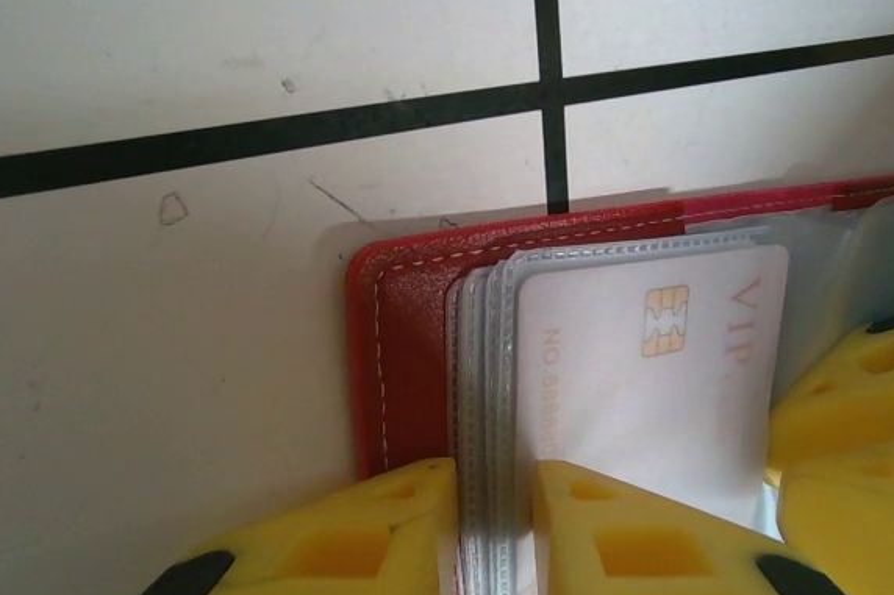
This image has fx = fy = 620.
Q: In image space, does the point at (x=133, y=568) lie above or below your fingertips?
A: below
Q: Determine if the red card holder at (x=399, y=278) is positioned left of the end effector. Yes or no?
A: yes
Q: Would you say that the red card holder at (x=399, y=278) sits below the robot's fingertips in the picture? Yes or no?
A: no
